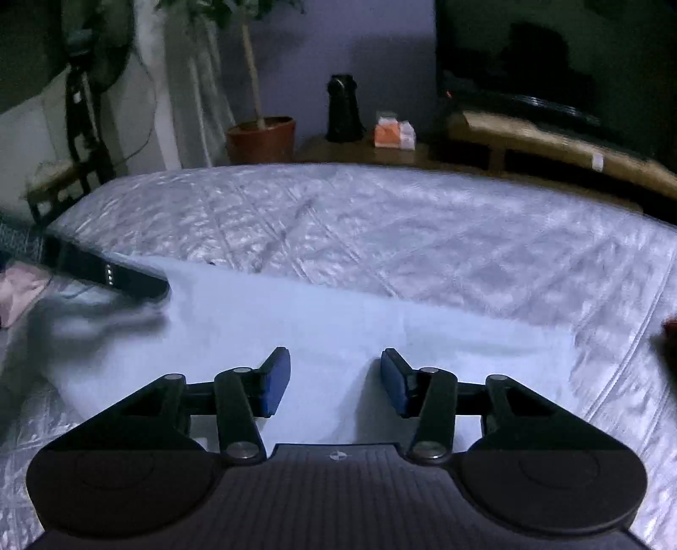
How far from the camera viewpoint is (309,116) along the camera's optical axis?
3.929 feet

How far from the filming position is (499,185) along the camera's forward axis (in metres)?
0.388

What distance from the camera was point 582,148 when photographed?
2.079 feet

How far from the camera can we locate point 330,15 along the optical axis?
2.936 feet

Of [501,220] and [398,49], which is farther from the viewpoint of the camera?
[398,49]

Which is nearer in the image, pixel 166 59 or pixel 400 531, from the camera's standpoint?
pixel 400 531

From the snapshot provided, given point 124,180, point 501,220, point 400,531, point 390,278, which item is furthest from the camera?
point 124,180

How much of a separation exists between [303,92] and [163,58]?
1.945 feet

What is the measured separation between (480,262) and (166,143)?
117.8cm

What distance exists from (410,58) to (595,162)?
74.8 centimetres

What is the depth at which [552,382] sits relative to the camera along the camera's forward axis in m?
0.160

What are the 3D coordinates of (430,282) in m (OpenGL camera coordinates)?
(0.075, 0.002, -0.249)

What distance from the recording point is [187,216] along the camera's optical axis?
38.3cm

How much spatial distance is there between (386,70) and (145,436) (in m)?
1.293

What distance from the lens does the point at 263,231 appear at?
33.1cm

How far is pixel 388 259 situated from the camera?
0.276 meters

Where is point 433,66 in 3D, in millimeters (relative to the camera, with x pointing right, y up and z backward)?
(360, 811, -938)

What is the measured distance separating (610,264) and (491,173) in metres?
0.600

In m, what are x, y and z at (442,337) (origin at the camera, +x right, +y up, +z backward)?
(0.062, -0.031, -0.178)

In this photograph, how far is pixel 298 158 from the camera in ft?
3.116

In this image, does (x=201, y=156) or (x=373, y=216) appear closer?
(x=373, y=216)

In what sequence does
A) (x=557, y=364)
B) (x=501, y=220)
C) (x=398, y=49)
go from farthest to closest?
1. (x=398, y=49)
2. (x=501, y=220)
3. (x=557, y=364)

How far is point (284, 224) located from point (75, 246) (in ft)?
0.756
